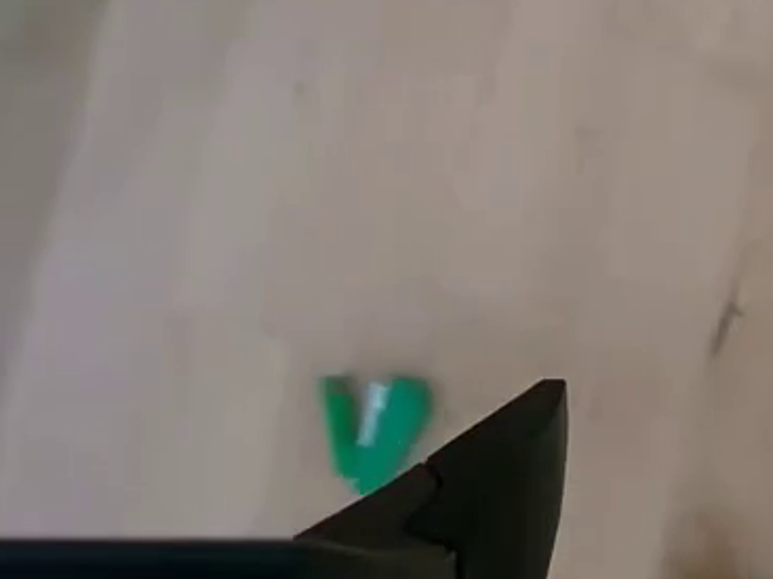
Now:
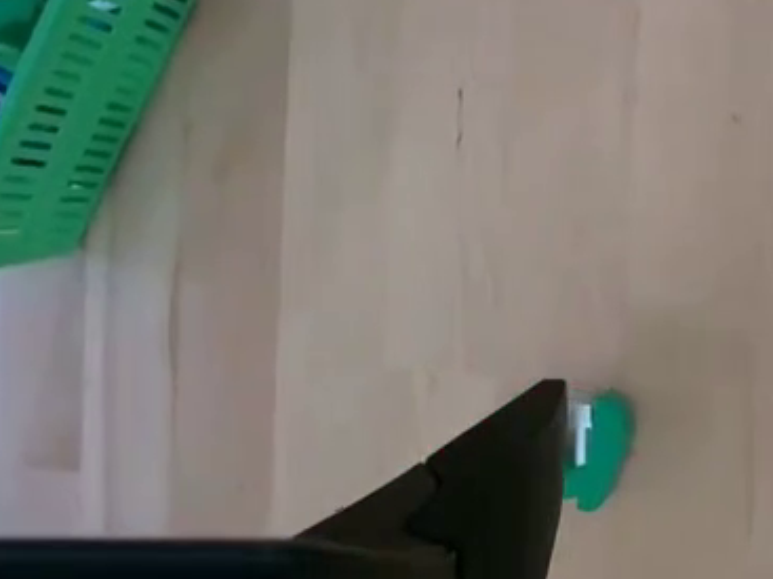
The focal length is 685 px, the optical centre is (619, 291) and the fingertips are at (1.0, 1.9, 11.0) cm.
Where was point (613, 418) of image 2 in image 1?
[410, 400]
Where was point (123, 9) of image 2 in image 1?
out of view
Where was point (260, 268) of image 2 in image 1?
[34, 182]
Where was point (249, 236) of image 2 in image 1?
[28, 144]
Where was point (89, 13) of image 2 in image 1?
out of view
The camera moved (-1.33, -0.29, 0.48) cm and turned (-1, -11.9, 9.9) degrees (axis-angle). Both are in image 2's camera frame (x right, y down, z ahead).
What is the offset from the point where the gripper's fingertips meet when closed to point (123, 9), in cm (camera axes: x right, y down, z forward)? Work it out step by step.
In image 1: out of view, so can't triangulate
Depth ~ 24.6 cm
Right of the camera ~ -18.1 cm
Down from the camera ~ -10.3 cm
From the fingertips = (right, down, depth) - fingertips = (-18.1, -10.3, 24.6) - (1.0, 1.9, 11.0) = (-19.1, -12.2, 13.6) cm
If I closed now, would that point be between the fingertips? no
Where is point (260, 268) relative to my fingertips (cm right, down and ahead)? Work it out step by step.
In image 1: (34, 182)
Lens distortion: small, but the shift is too small to rely on once the turn is undone
Depth ~ 27.7 cm
Right of the camera ~ -14.7 cm
Down from the camera ~ -1.0 cm
From the fingertips = (right, down, depth) - fingertips = (-14.7, -1.0, 27.7) - (1.0, 1.9, 11.0) = (-15.7, -2.9, 16.7) cm
If I closed now, would that point be between the fingertips? no
